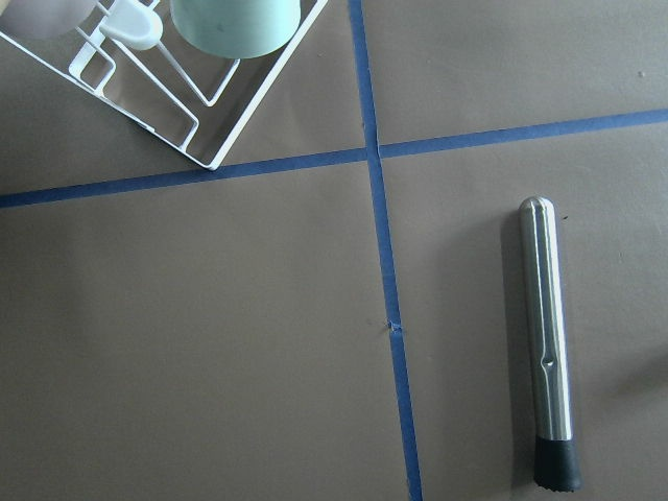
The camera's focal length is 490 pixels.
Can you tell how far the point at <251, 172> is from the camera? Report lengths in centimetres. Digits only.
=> 36.8
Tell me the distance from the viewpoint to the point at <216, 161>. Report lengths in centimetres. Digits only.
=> 36.3
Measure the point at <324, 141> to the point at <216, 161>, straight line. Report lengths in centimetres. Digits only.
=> 8.2
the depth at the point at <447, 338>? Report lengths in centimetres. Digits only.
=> 36.4
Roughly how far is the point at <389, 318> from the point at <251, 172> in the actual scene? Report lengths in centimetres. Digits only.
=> 15.2
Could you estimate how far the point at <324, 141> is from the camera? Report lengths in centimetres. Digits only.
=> 36.7
